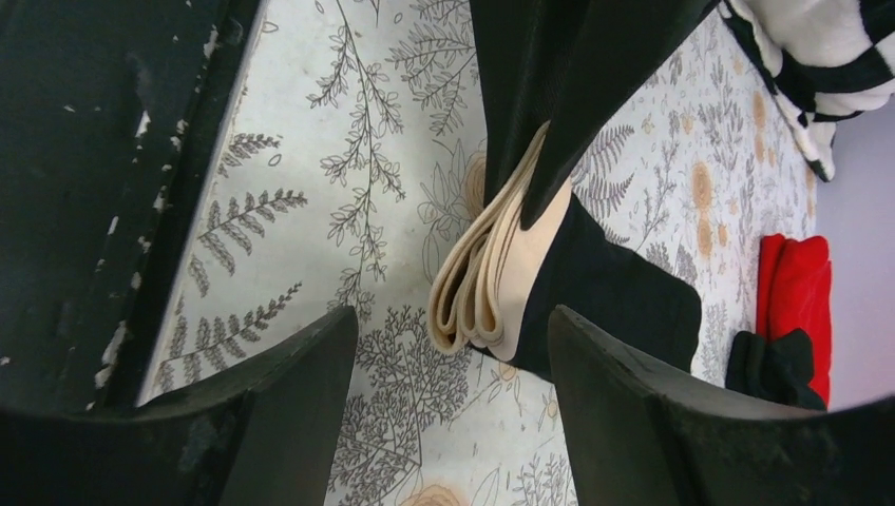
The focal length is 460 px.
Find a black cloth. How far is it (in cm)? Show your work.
Pixel: (768, 366)
Endpoints: (730, 356), (813, 370)
Size in the image = sqrt((813 - 730)^2 + (370 - 356)^2) = 84 px
Physical size ≈ 6.9 cm
Distance from the camera = focal length * physical size / size in the image = 460 * 6.9 / 84 = 37.8 cm
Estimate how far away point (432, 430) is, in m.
0.18
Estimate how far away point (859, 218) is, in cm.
58.3
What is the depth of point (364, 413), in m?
0.16
